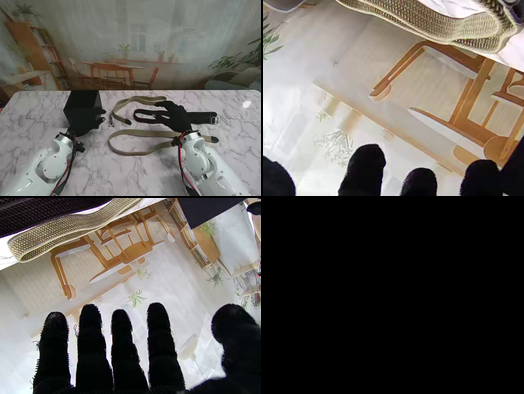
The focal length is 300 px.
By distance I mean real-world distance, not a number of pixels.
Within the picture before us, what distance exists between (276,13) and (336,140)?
1.578ft

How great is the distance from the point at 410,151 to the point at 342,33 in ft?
1.041

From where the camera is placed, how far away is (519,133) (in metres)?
0.529

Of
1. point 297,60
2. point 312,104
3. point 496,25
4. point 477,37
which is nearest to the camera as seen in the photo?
point 496,25

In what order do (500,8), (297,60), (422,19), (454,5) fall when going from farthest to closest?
1. (297,60)
2. (422,19)
3. (454,5)
4. (500,8)

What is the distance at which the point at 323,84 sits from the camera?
0.668 metres

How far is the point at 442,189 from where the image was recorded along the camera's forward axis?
529 mm

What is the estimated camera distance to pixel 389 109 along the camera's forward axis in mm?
604

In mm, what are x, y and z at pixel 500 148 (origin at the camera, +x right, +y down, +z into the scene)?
(187, 89, 528)

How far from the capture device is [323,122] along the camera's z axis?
638 millimetres

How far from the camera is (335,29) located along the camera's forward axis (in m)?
0.718

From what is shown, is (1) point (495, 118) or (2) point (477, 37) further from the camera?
(1) point (495, 118)

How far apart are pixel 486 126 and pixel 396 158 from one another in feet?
0.570

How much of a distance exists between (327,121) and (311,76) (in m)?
0.120

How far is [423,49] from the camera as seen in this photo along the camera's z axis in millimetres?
625

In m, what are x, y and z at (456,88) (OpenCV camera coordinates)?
(0.118, -0.017, 0.581)

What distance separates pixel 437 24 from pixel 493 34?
133 millimetres

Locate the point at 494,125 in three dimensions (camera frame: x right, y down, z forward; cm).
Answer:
(17.9, 4.9, 54.3)

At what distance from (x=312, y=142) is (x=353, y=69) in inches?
6.96

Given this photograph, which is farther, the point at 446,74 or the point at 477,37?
the point at 446,74

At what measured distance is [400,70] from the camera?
2.047ft

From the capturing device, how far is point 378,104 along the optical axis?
61.4 centimetres

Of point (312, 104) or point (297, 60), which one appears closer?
point (312, 104)
